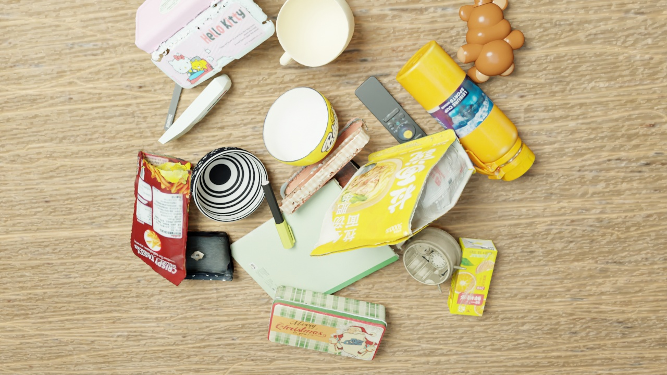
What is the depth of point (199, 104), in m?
0.729
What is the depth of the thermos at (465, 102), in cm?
70.6
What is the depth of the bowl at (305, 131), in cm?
72.3
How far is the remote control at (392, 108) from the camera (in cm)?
74.1
